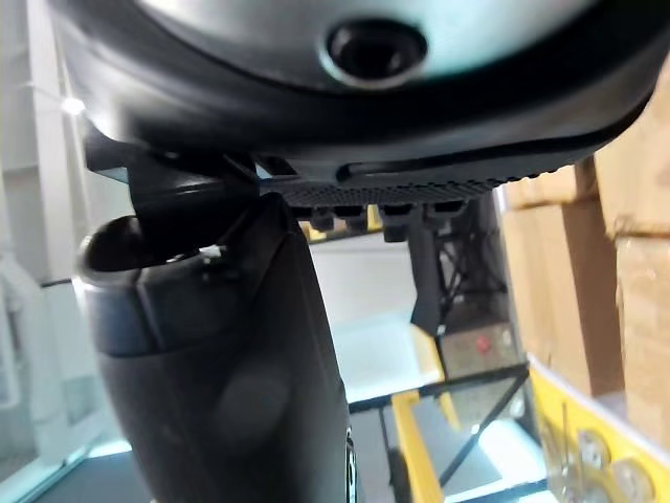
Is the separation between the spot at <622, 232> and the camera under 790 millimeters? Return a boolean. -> true
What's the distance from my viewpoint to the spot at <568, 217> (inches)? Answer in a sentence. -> The estimated depth of the spot at <568, 217> from the camera is 15.1 inches.
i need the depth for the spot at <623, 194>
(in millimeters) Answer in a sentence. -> Along the camera's viewing axis, the spot at <623, 194> is 314 millimeters out.
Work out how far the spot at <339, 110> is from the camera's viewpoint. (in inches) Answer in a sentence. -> Relative to the camera, the spot at <339, 110> sits at a depth of 2.0 inches.
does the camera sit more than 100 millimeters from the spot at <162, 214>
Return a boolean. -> false
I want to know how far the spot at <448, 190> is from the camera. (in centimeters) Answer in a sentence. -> From the lens, the spot at <448, 190> is about 8.4 centimeters away.
